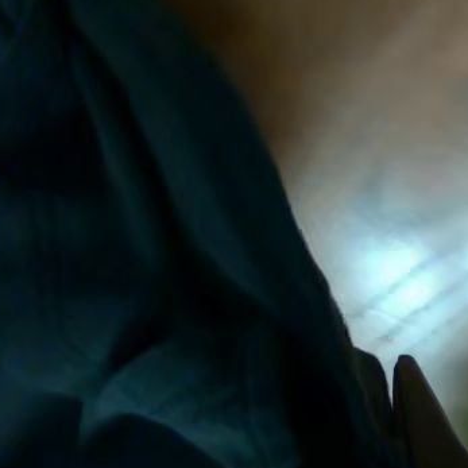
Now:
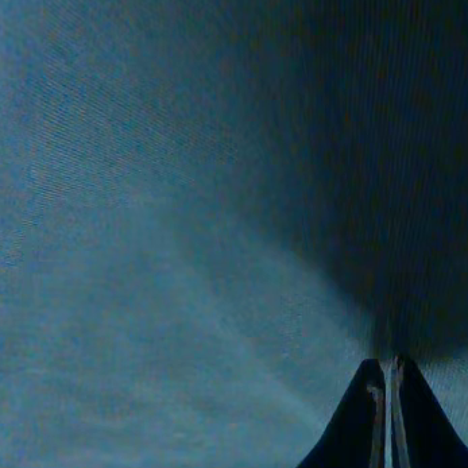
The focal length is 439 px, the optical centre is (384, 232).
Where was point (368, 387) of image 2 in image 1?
on the gripper
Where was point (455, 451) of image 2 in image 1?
on the gripper
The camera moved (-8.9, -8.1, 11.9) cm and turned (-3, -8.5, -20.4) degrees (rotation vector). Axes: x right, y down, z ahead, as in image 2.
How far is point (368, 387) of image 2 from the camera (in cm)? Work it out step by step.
Match in image 1: it moves with the camera, so can't triangulate
Estimated depth ~ 8.0 cm
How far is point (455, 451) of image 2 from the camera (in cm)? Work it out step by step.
Match in image 1: it moves with the camera, so can't triangulate
Estimated depth ~ 6.0 cm
